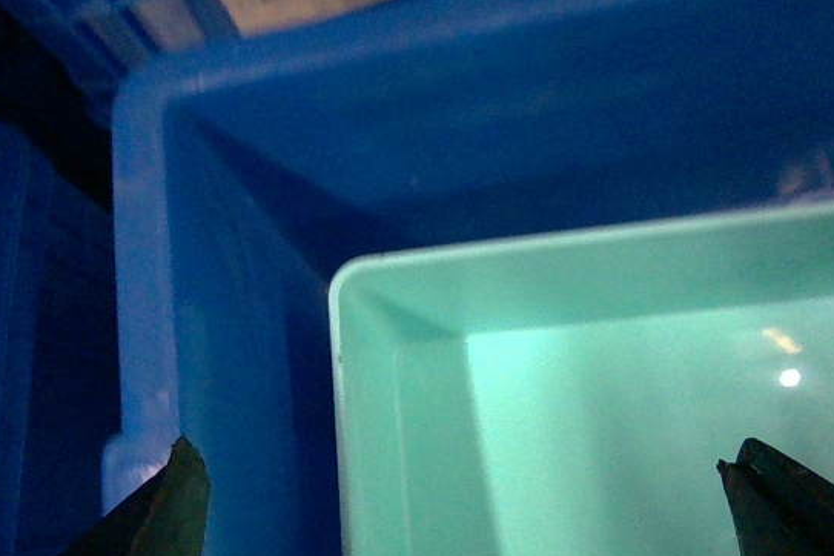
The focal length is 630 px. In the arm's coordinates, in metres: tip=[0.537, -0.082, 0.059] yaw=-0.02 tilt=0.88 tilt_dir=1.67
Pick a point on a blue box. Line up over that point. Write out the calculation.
Blue box: pixel (306, 132)
Where the gripper would land: (499, 521)
Error right in the image ≈ -0.051 m
Error up in the image ≈ 0.119 m
Image right, in the arm's axes = (cos(yaw), sin(yaw)) = (cos(-0.02), sin(-0.02)) = (1.000, -0.020)
Image up, in the arm's axes = (-sin(yaw), cos(yaw)) = (0.020, 1.000)
Move = error right × image right + error up × image up = -0.051 × (1.000, -0.020) + 0.119 × (0.020, 1.000) = (-0.049, 0.120) m
Goal = tip + move = (0.537, -0.082) + (-0.049, 0.120) = (0.488, 0.038) m
Length of the move = √((-0.049)² + 0.120²) = 0.130 m
Lined up to begin with (within 0.02 m)? 0.130 ≥ 0.02, so no
